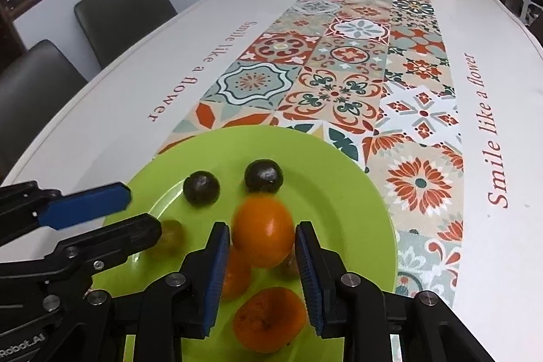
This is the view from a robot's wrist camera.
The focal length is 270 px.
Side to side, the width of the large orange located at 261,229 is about 28 mm.
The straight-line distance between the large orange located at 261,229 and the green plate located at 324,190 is 91 mm.
